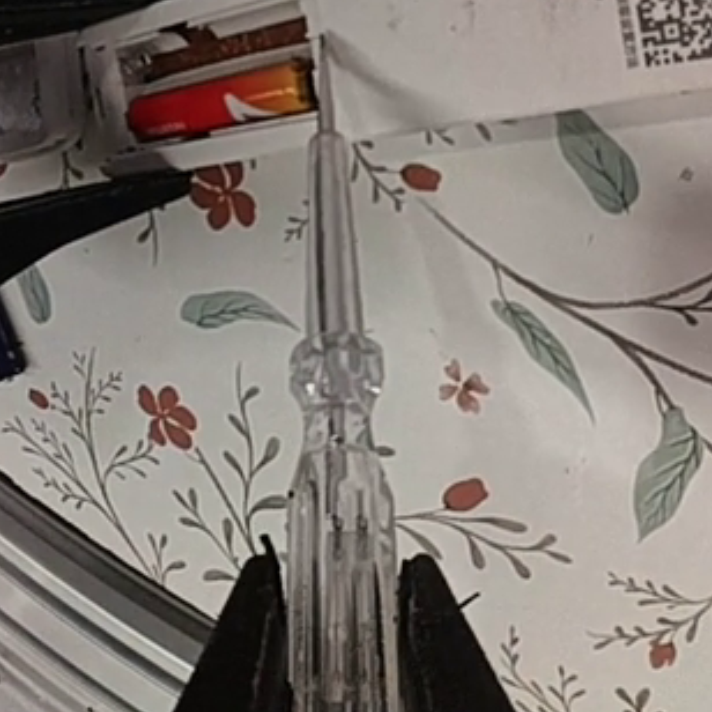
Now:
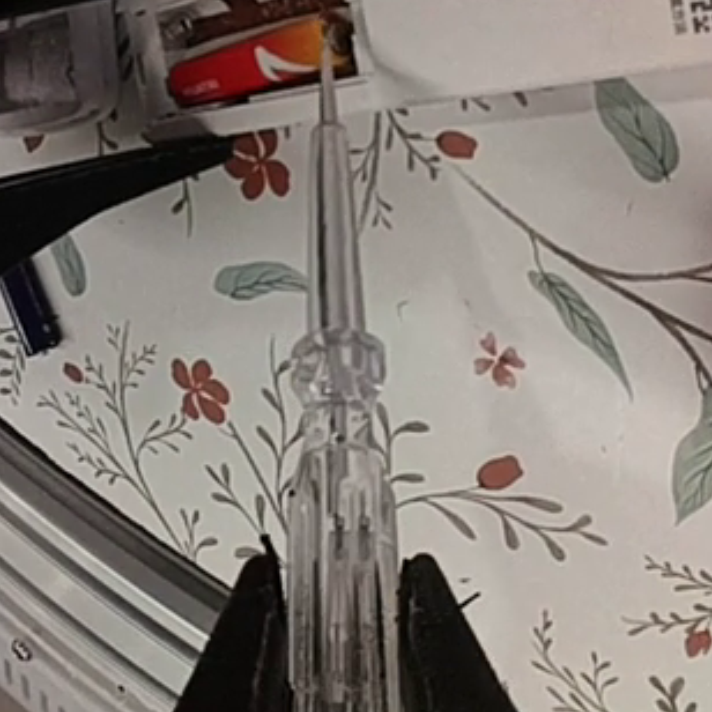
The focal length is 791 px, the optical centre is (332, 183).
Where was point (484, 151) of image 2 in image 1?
[447, 183]
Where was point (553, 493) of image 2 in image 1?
[518, 514]
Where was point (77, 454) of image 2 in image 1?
[43, 479]
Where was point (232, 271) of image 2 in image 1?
[198, 300]
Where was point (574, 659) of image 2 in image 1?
[541, 674]
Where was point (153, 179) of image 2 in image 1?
[120, 210]
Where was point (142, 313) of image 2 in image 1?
[107, 340]
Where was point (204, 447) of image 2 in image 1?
[171, 472]
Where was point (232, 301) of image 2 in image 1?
[198, 329]
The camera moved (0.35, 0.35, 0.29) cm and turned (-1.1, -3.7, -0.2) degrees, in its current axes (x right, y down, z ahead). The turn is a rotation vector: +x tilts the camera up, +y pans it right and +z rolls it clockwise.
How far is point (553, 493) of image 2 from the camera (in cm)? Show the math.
Match in image 1: (518, 514)
Lens distortion: too large to triangulate
Depth ≈ 15.3 cm
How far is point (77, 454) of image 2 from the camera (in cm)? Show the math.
Match in image 1: (43, 479)
Lens distortion: too large to triangulate
Depth ≈ 22.6 cm
